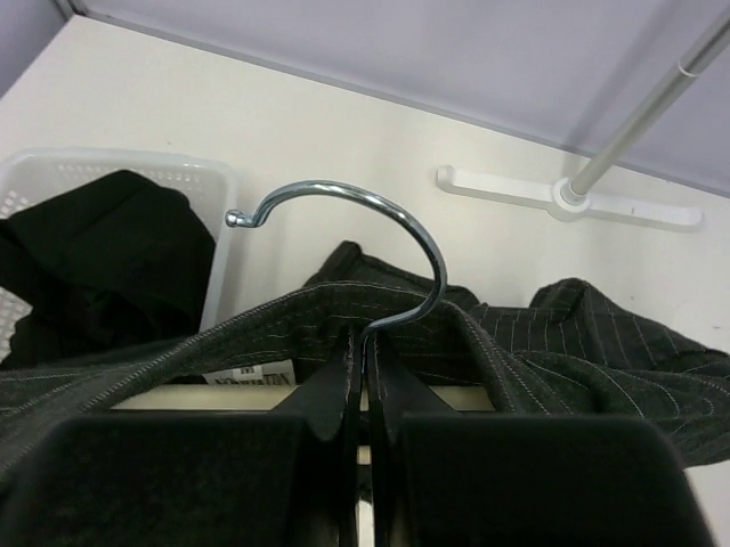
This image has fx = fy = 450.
How far away from the viewer does pixel column 38, row 184 sit? Give it in mm. Digits only.
514
Point to a black shirt.
column 103, row 251
How far do you reckon pixel column 700, row 294 is from pixel column 42, row 198? Give it in mm. Digits only.
847
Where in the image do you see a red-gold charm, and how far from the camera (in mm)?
no red-gold charm in view
